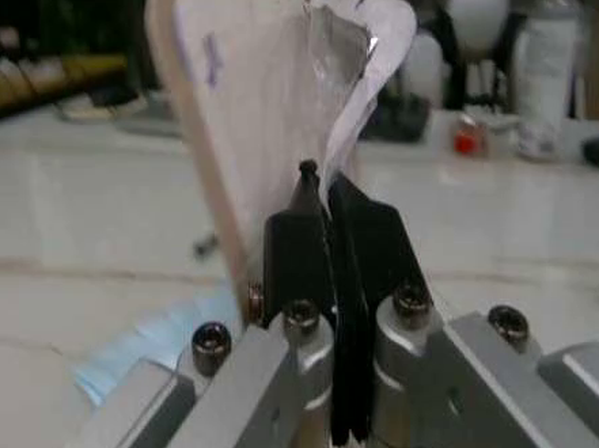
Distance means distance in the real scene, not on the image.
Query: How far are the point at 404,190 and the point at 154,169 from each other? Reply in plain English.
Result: 35.6 cm or so.
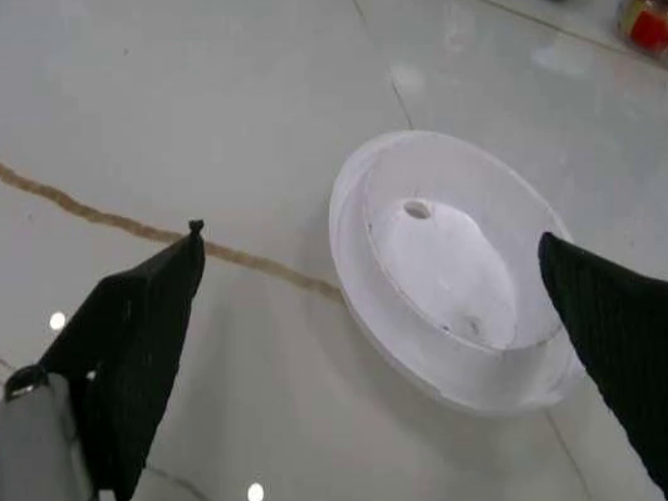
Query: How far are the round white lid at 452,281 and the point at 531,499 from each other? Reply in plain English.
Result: 5.9 cm or so.
